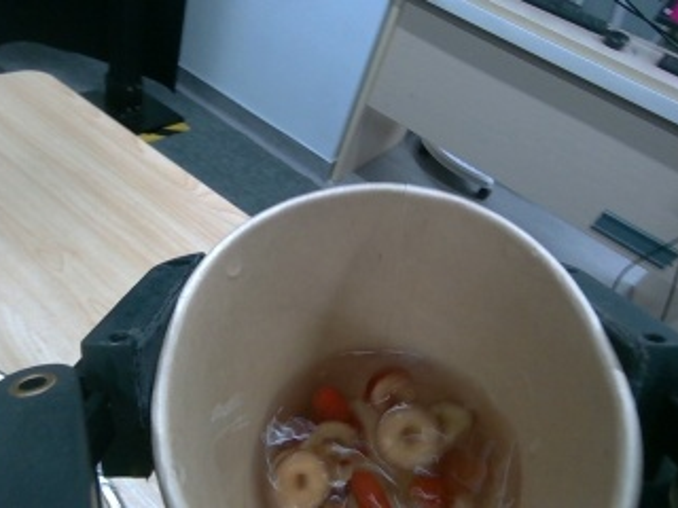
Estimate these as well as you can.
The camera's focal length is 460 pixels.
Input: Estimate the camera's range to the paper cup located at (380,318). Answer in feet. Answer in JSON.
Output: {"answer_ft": 0.4}
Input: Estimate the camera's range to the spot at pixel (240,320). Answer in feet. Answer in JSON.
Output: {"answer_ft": 0.3}
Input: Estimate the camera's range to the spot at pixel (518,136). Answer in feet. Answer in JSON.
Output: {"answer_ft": 4.3}
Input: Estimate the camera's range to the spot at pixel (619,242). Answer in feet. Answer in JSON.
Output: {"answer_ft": 4.3}
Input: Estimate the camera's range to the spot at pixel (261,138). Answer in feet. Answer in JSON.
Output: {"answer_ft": 5.8}
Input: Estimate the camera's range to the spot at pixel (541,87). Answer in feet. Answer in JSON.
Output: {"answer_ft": 4.0}
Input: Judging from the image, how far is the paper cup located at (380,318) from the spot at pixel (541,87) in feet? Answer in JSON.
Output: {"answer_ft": 4.3}
